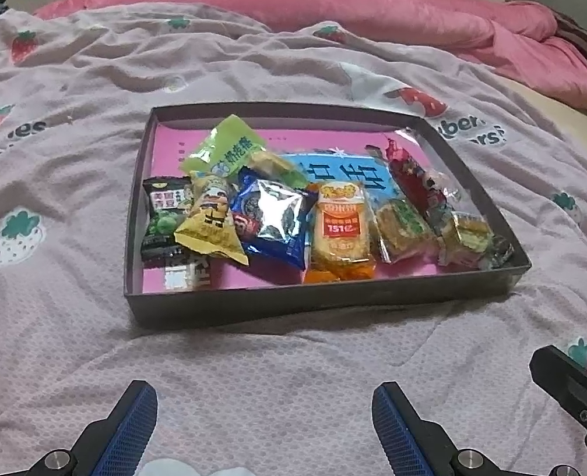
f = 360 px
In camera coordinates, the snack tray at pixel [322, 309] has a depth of 22.3 cm.
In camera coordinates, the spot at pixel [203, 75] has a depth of 43.3 cm.
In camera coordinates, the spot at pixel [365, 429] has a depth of 17.8 cm.
